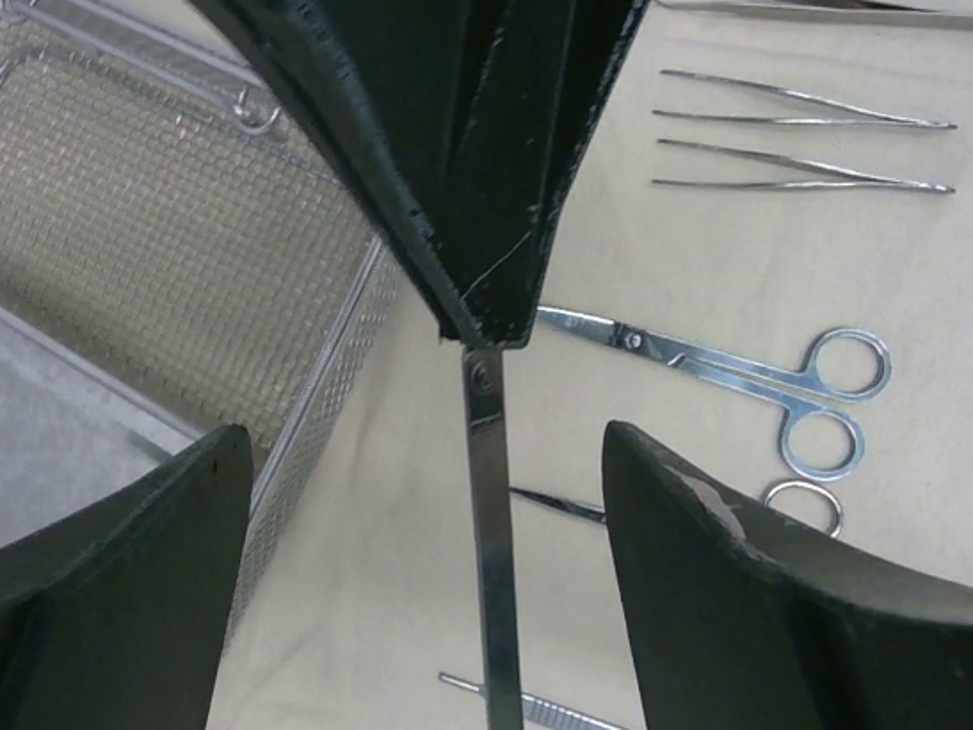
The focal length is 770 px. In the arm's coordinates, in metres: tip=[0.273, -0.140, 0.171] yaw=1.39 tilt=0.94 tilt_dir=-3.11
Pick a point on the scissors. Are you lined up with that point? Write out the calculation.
Scissors: at (774, 385)
Going straight down, the gripper lands at: (537, 404)
Error right in the picture ≈ 0.087 m
Error up in the picture ≈ 0.007 m
Picture right, in the arm's axes = (cos(yaw), sin(yaw)) = (cos(1.39), sin(1.39)) = (0.180, 0.984)
Picture up, in the arm's axes = (-sin(yaw), cos(yaw)) = (-0.984, 0.180)
Move = error right · picture right + error up · picture up = 0.087 · (0.180, 0.984) + 0.007 · (-0.984, 0.180) = (0.009, 0.087) m
Target = tip + move = (0.273, -0.140) + (0.009, 0.087) = (0.282, -0.053) m
Distance to move = √(0.009² + 0.087²) = 0.087 m
Lined up (within 0.02 m)? 0.087 ≥ 0.02, so no
